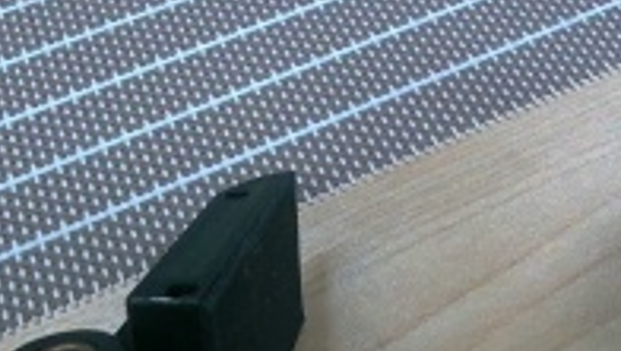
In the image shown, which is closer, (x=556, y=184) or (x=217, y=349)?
(x=217, y=349)

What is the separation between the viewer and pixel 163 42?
13.5cm

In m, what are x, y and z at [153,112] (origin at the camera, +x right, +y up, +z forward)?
(-0.027, 0.011, 0.128)

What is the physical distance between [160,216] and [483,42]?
0.07 m

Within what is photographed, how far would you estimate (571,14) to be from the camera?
0.412ft

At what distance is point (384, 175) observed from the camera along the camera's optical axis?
11.5 cm

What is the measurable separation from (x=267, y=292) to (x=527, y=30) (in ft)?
0.25

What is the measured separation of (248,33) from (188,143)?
2.5 cm

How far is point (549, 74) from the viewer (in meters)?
0.12

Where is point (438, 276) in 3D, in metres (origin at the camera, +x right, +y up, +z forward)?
(0.020, -0.016, 0.106)

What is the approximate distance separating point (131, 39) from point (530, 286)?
0.09 m

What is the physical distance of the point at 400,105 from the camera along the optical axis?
121 mm

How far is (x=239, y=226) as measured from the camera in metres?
0.08

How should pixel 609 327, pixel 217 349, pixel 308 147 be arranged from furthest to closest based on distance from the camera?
1. pixel 308 147
2. pixel 609 327
3. pixel 217 349

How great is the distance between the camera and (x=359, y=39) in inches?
5.09

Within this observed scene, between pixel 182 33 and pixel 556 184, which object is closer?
pixel 556 184

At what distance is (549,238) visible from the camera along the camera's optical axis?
10.6 centimetres

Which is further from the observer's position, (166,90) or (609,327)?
(166,90)

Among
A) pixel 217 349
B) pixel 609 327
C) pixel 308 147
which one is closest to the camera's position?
pixel 217 349

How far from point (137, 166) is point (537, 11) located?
0.08m

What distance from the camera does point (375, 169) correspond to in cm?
11.6

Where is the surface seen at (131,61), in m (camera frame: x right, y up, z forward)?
(-0.032, 0.021, 0.134)
